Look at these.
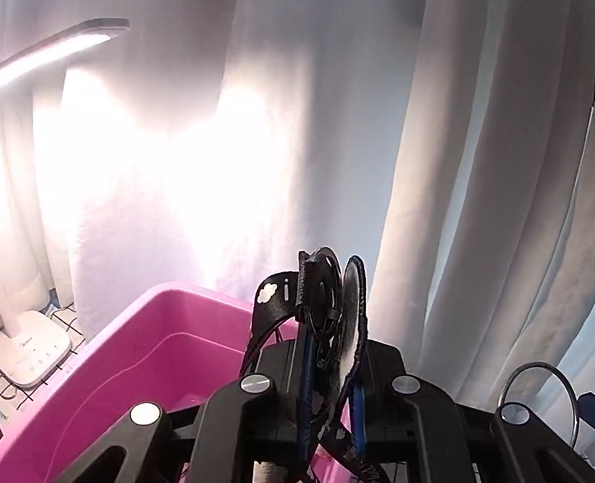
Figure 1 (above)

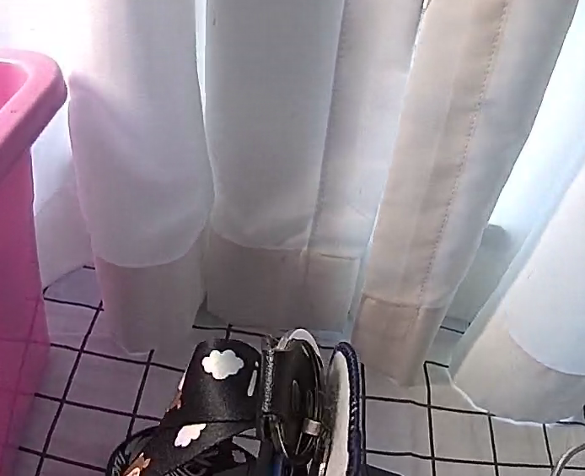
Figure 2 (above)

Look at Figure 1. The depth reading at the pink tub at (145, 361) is 363 mm.
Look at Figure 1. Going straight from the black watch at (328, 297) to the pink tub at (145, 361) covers 334 mm.
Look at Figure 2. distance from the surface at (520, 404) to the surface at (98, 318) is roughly 295 mm
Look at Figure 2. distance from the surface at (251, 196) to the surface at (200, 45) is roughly 91 mm
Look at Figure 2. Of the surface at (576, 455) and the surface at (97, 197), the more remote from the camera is the surface at (576, 455).
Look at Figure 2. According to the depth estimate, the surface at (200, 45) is 237 mm from the camera.
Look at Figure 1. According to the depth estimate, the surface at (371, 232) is 320 mm from the camera.
